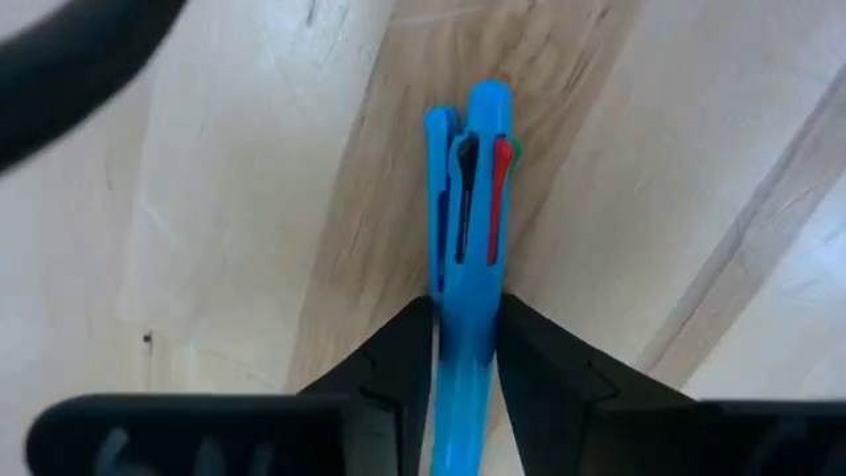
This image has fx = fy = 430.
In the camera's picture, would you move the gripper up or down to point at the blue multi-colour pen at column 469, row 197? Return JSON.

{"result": "up"}

